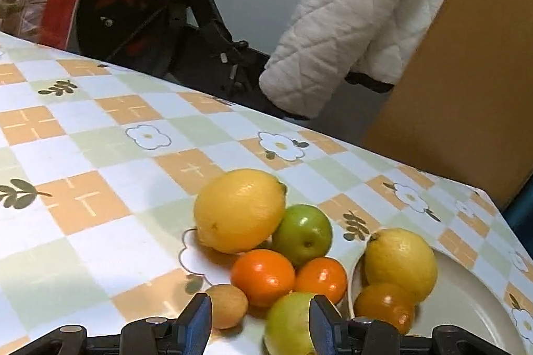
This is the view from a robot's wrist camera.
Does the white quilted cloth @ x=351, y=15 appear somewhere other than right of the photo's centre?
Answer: no
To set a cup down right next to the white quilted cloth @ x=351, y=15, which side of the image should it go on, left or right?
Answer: right
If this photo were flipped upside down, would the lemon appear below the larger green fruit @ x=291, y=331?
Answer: yes
